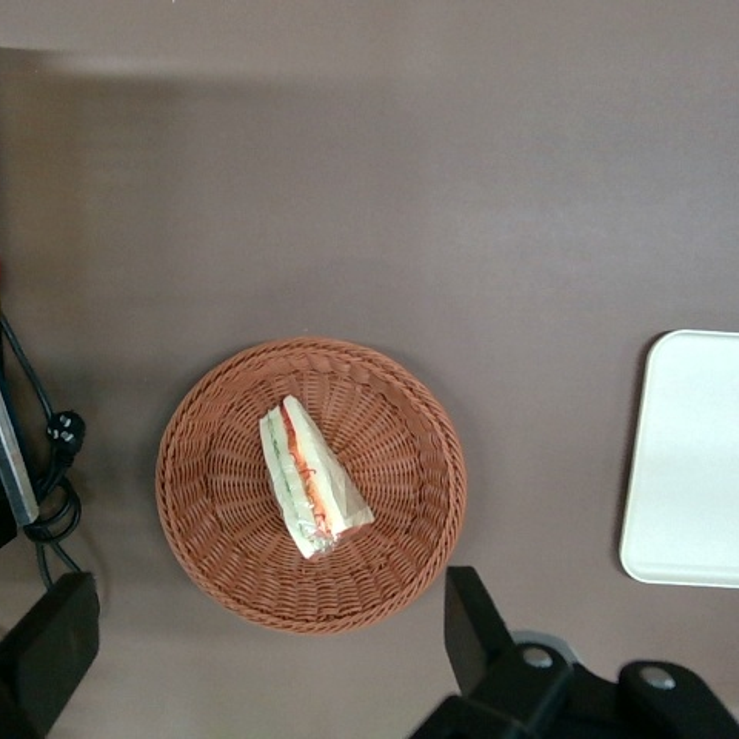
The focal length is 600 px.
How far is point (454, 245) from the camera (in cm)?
57.8
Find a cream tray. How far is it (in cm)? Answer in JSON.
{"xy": [738, 462], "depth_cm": 60.5}
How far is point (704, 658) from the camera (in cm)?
64.1
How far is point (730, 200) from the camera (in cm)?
56.7
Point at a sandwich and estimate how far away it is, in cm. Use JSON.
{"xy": [310, 479], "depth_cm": 51.7}
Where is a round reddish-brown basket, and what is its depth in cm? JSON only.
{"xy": [207, 508], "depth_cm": 60.7}
